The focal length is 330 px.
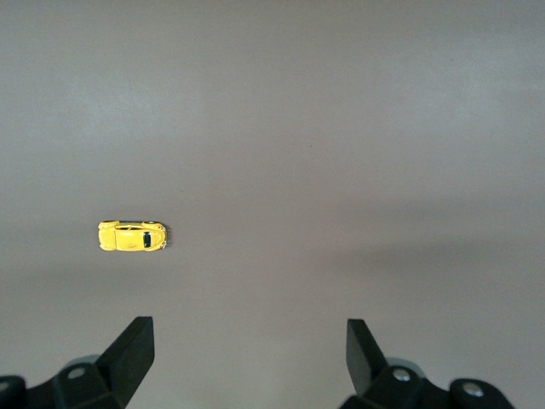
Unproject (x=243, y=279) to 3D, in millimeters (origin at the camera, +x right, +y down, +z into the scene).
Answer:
(-51, 124, 552)

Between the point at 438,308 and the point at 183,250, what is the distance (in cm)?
44.3

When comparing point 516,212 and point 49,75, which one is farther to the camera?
point 516,212

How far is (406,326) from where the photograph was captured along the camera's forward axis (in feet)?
1.855

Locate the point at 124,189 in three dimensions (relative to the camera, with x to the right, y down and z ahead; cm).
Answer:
(-24.1, -2.6, 52.7)

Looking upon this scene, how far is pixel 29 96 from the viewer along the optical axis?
1.644 feet

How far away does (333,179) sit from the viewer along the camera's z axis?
1.716ft

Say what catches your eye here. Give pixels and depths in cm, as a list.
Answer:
- car (133, 236): 50.2 cm

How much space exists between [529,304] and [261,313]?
0.456m

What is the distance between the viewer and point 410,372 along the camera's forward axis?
10.6cm

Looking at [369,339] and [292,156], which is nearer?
[369,339]

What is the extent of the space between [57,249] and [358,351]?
1.888 ft

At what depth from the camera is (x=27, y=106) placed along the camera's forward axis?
19.84 inches

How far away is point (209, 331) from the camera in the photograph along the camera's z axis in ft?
1.867

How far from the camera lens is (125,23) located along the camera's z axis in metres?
0.483

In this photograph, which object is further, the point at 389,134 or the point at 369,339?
the point at 389,134

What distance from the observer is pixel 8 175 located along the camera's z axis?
0.522 metres

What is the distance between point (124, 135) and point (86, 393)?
48.1 centimetres
